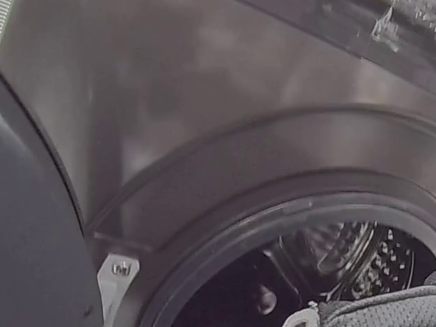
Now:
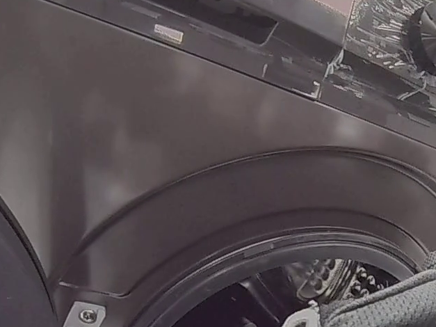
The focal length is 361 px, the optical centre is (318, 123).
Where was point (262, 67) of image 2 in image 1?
[310, 20]
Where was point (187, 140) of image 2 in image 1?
[232, 90]
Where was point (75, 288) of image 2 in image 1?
[109, 240]
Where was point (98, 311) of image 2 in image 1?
[132, 264]
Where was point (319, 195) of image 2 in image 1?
[358, 156]
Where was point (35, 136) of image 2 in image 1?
[76, 79]
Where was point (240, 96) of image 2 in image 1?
[288, 48]
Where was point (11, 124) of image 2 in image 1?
[52, 67]
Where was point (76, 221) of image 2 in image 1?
[113, 169]
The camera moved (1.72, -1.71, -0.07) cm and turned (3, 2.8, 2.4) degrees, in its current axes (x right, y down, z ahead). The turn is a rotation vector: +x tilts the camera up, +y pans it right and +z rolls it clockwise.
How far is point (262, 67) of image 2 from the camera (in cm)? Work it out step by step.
In image 1: (310, 20)
Lens distortion: small
With the camera's turn undone = (310, 20) rotated by (-3, -2.8, -2.4) degrees = (289, 41)
Shift in x = 289 - 262 = 27 px
Pixels from centre = 289 - 318 = -29 px
Depth = (focal length × move right - pixels from centre × move ahead) / shift = (361 × 1.72 - (-29) × (-0.07)) / 27 = (620.92 - 2.03) / 27 = 618.89 / 27 = 22.9 cm
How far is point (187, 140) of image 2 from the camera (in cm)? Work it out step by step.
In image 1: (232, 90)
Lens distortion: too large to triangulate
Depth ≈ 21.6 cm
